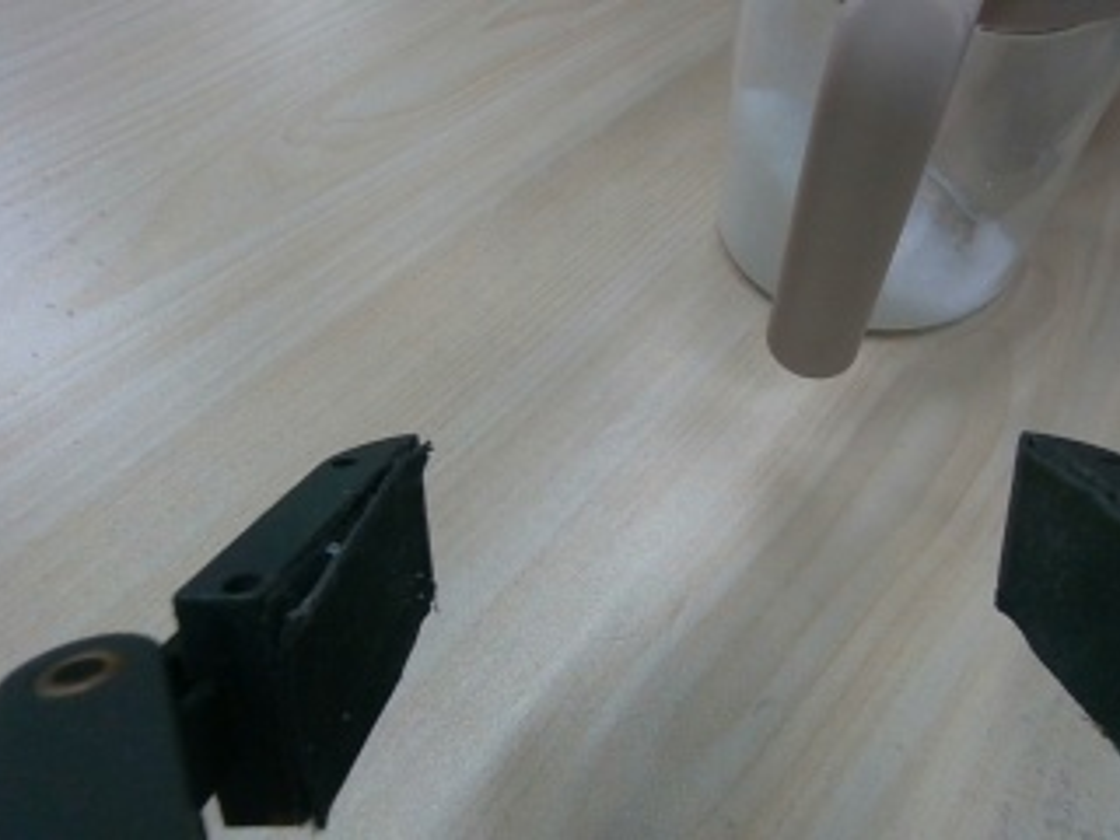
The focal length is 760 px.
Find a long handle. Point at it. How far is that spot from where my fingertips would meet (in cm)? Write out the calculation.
Where the fingertips would meet: at (723, 470), depth ≈ 11.4 cm
Long handle: at (897, 47), depth ≈ 10.4 cm
Forward = object depth - fingertip depth = 10.4 - 11.4 = -1.0 cm
Right of the fingertips ≈ 2.3 cm
Down from the fingertips ≈ -5.9 cm
Distance = √(forward² + right² + down²) = √((-1.0)² + 2.3² + (-5.9)²) = 6.4 cm
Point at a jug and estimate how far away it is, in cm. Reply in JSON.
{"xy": [918, 106], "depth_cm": 10.8}
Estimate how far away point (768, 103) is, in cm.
15.9
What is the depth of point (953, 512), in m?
0.159
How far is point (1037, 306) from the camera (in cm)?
19.4
